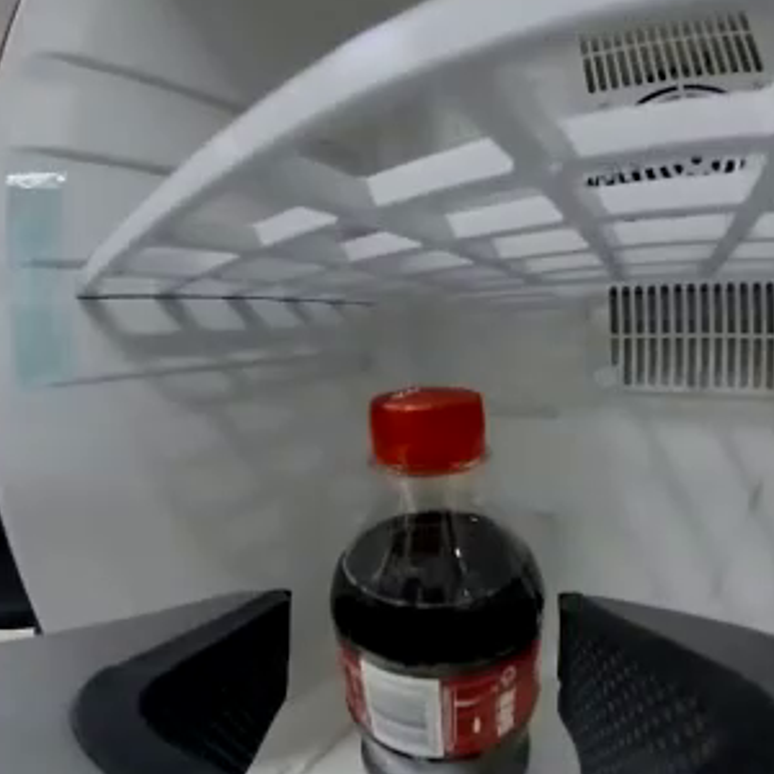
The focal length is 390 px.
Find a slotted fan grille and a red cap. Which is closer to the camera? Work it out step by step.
Slotted fan grille: at (679, 334), depth ≈ 16.5 cm
Red cap: at (426, 432), depth ≈ 8.9 cm
Depths: 8.9 < 16.5
Closer: red cap
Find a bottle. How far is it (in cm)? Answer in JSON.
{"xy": [437, 597], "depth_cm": 8.8}
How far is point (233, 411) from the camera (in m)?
0.16
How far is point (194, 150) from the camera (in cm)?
13.4
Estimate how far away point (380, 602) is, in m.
0.09
